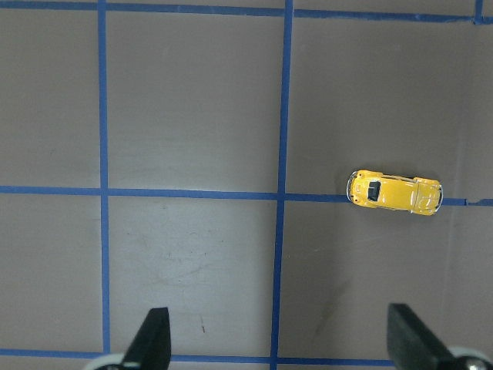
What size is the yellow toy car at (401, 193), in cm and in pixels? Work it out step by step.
True span: about 12.0 cm
Endpoints: (347, 186), (442, 199)
Span in pixels = sqrt((442 - 347)^2 + (199 - 186)^2) = 96 px
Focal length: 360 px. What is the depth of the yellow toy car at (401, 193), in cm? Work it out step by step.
Depth = focal length * true span / span in pixels = 360 * 12.0 / 96 = 45.0 cm
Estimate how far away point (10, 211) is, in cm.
49.1
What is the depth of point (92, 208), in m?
0.491
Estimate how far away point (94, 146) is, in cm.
48.0
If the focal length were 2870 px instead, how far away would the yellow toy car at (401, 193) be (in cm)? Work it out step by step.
Depth = focal length * true span / span in pixels = 2870 * 12.0 / 96 = 358.8 cm
